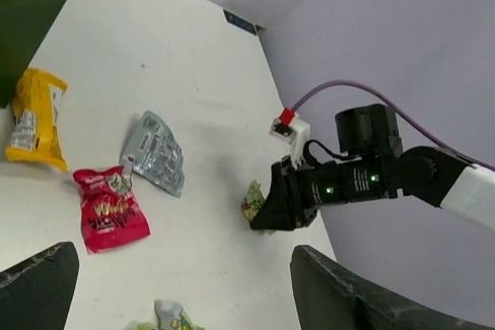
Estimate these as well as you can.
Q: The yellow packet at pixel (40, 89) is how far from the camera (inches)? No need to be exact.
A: Seen from the camera, the yellow packet at pixel (40, 89) lies at a depth of 17 in.
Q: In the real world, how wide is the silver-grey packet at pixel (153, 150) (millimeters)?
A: The silver-grey packet at pixel (153, 150) measures 77 mm across.
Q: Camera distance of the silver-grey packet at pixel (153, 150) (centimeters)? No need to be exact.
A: In camera coordinates, the silver-grey packet at pixel (153, 150) has a depth of 52 cm.
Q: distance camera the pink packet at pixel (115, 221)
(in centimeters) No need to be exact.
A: The pink packet at pixel (115, 221) has a depth from the camera of 45 cm.
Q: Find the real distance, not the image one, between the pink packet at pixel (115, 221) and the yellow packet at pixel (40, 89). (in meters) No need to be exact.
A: The distance from the pink packet at pixel (115, 221) to the yellow packet at pixel (40, 89) is 0.16 m.
